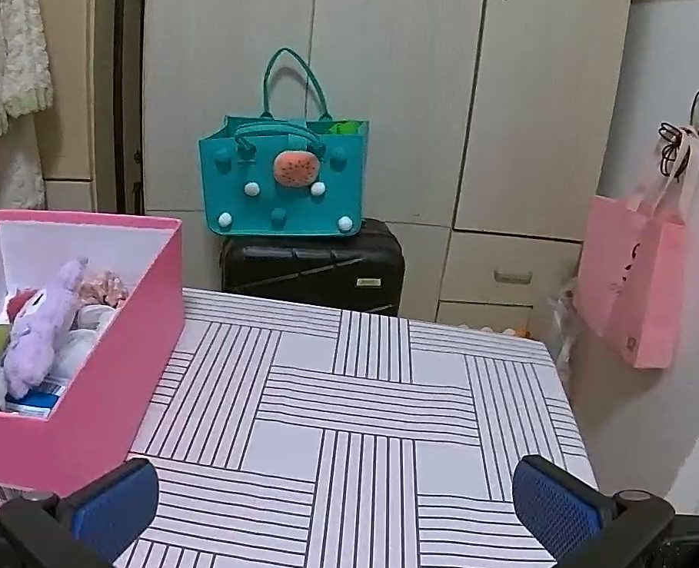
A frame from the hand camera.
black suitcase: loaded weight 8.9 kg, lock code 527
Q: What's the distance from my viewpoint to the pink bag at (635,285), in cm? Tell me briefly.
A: I'd say 95cm.
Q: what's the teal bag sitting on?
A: the black suitcase
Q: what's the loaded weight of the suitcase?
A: 8.9 kg
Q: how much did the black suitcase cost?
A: can't tell from the photo
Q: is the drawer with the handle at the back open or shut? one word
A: shut
